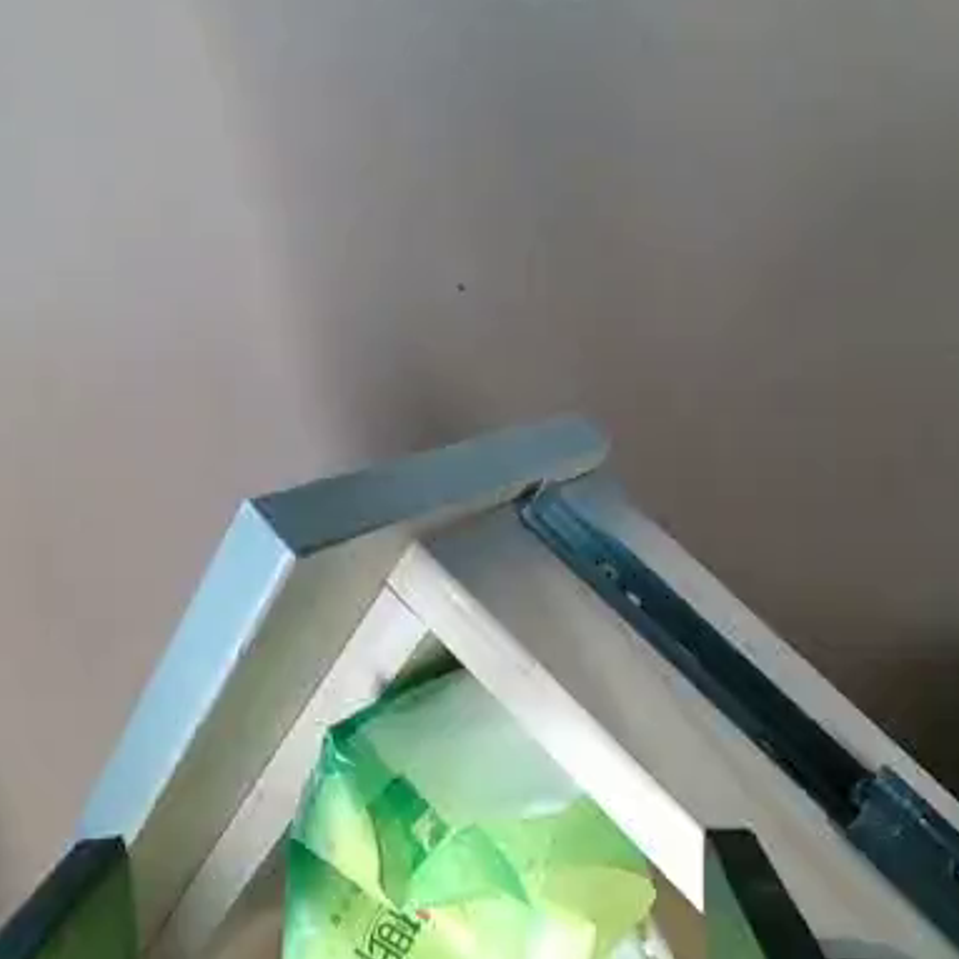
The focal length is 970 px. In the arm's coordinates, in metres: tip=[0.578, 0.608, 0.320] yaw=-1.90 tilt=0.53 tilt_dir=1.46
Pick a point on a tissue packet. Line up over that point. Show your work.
Tissue packet: at (441, 897)
Where the gripper would land: (594, 690)
Error right in the picture: about -0.025 m
Error up in the picture: about -0.047 m
Picture right, in the arm's axes = (cos(yaw), sin(yaw)) = (cos(-1.90), sin(-1.90)) = (-0.323, -0.946)
Picture up, in the arm's axes = (-sin(yaw), cos(yaw)) = (0.946, -0.323)
Move = error right * picture right + error up * picture up = -0.025 * (-0.323, -0.946) + (-0.047) * (0.946, -0.323) = (-0.036, 0.039) m
Goal = tip + move = (0.578, 0.608) + (-0.036, 0.039) = (0.542, 0.647) m
Distance to move = sqrt((-0.036)^2 + 0.039^2) = 0.053 m
Lined up before the move (within 0.02 m)? 0.053 >= 0.02, so no
